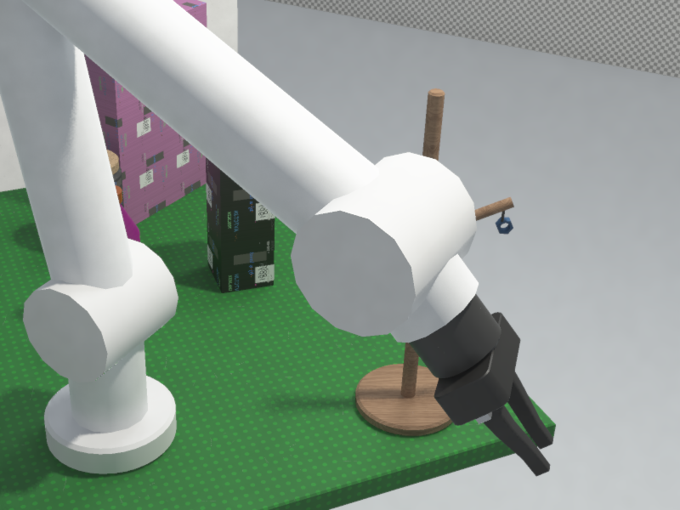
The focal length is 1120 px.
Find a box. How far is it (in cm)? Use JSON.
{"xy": [237, 235], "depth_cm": 143.8}
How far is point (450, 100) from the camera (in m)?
4.329
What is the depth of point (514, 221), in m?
3.538
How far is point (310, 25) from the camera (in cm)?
497.8
